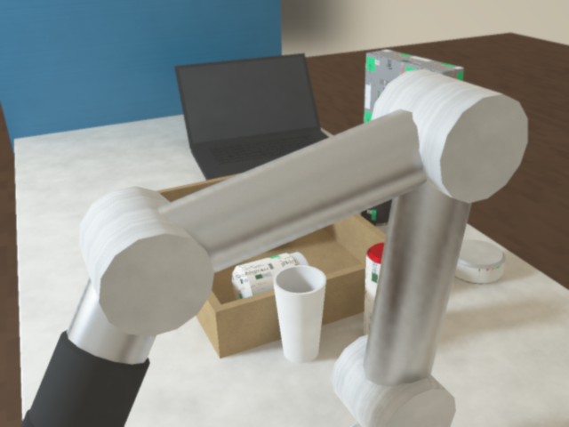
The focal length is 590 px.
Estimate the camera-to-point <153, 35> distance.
161.1 cm

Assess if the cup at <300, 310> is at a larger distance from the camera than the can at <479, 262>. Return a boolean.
False

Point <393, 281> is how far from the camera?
48.1 cm

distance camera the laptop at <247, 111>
150.1 cm

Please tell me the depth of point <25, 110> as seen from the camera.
156.4 cm

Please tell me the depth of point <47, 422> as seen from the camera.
40.6 cm

